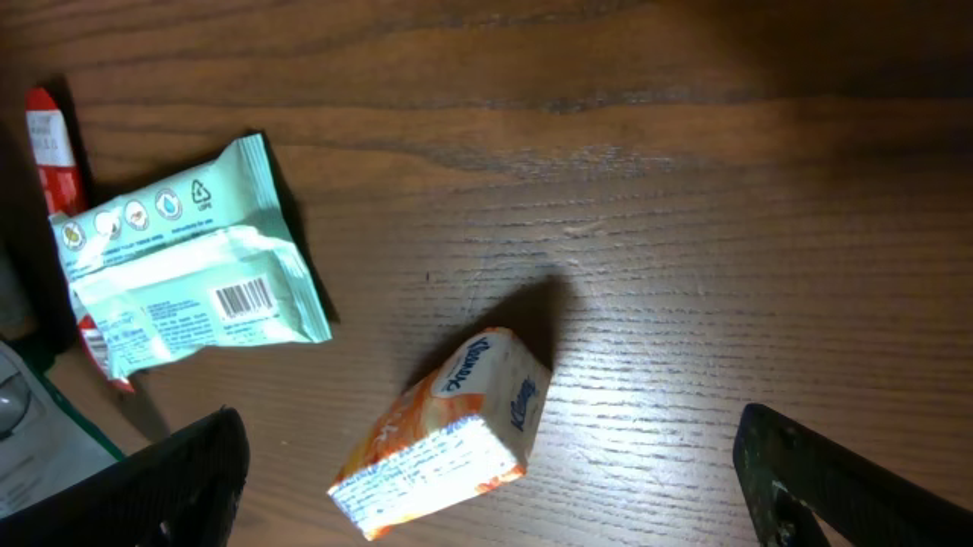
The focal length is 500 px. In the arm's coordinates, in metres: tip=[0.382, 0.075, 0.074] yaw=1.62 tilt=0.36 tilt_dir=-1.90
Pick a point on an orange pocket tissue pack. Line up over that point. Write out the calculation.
Orange pocket tissue pack: pixel (447, 445)
Going straight down, the gripper lands at: (565, 303)
Offset right in the picture ≈ -0.022 m
Offset up in the picture ≈ -0.028 m
Picture right, in the arm's axes = (cos(yaw), sin(yaw)) = (cos(1.62), sin(1.62)) = (-0.049, 0.999)
Picture up, in the arm's axes = (-sin(yaw), cos(yaw)) = (-0.999, -0.049)
Move = offset right · picture right + offset up · picture up = -0.022 · (-0.049, 0.999) + (-0.028) · (-0.999, -0.049) = (0.029, -0.021) m
Goal = tip + move = (0.382, 0.075) + (0.029, -0.021) = (0.411, 0.054) m
Length of the move = √(0.029² + (-0.021)²) = 0.036 m
Already lined up (within 0.02 m)? 0.036 ≥ 0.02, so no
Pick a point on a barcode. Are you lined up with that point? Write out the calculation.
Barcode: pixel (245, 298)
Going straight down, the gripper lands at: (565, 303)
Offset right in the picture ≈ -0.128 m
Offset up in the picture ≈ -0.009 m
Picture right, in the arm's axes = (cos(yaw), sin(yaw)) = (cos(1.62), sin(1.62)) = (-0.049, 0.999)
Picture up, in the arm's axes = (-sin(yaw), cos(yaw)) = (-0.999, -0.049)
Move = offset right · picture right + offset up · picture up = -0.128 · (-0.049, 0.999) + (-0.009) · (-0.999, -0.049) = (0.015, -0.127) m
Goal = tip + move = (0.382, 0.075) + (0.015, -0.127) = (0.397, -0.052) m
Length of the move = √(0.015² + (-0.127)²) = 0.128 m
Lined up (within 0.02 m)? 0.128 ≥ 0.02, so no
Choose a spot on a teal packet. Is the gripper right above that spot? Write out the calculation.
Teal packet: pixel (187, 272)
Going straight down, the gripper lands at: (565, 303)
Offset right in the picture ≈ -0.153 m
Offset up in the picture ≈ 0.001 m
Picture right, in the arm's axes = (cos(yaw), sin(yaw)) = (cos(1.62), sin(1.62)) = (-0.049, 0.999)
Picture up, in the arm's axes = (-sin(yaw), cos(yaw)) = (-0.999, -0.049)
Move = offset right · picture right + offset up · picture up = -0.153 · (-0.049, 0.999) + 0.001 · (-0.999, -0.049) = (0.006, -0.153) m
Goal = tip + move = (0.382, 0.075) + (0.006, -0.153) = (0.388, -0.078) m
Length of the move = √(0.006² + (-0.153)²) = 0.153 m
Lined up (within 0.02 m)? 0.153 ≥ 0.02, so no
